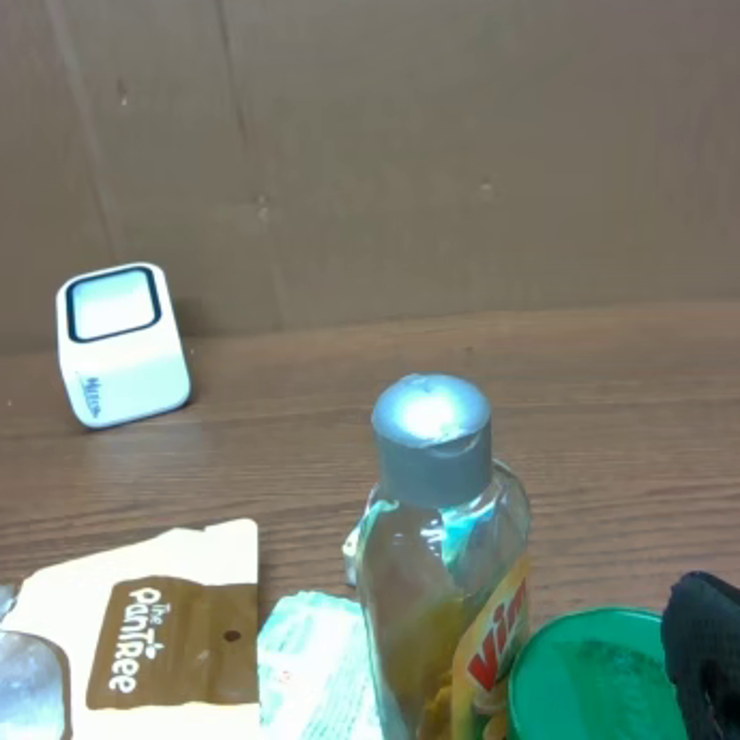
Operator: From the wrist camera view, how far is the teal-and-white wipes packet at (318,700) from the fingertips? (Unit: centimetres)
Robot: 20 cm
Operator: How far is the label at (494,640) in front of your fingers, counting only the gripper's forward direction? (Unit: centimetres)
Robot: 7 cm
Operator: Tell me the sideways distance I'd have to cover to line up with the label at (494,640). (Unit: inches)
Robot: right by 2 in
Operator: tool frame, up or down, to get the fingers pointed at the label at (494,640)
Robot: down
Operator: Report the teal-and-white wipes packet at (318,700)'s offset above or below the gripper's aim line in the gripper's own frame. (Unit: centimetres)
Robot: down by 16 cm
